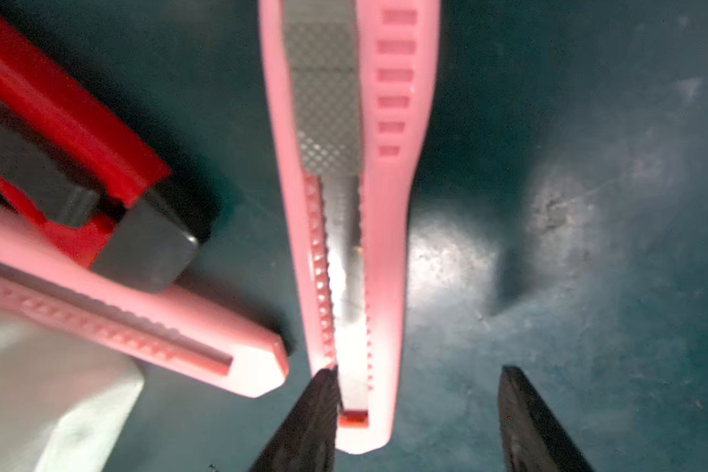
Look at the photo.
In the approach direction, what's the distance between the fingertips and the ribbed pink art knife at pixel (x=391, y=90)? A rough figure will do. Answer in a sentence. The gripper's remaining advance to be level with the ribbed pink art knife at pixel (x=391, y=90) is 1 centimeter.
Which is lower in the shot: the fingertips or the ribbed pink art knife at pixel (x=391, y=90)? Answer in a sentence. In the shot, the fingertips appear lower than the ribbed pink art knife at pixel (x=391, y=90).
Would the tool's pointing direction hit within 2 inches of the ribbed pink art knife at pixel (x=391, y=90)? Nope
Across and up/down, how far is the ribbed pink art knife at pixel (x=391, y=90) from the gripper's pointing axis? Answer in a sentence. To line the gripper up with the ribbed pink art knife at pixel (x=391, y=90) in its own frame, it should move 0.1 inches to the left and 2.8 inches up.
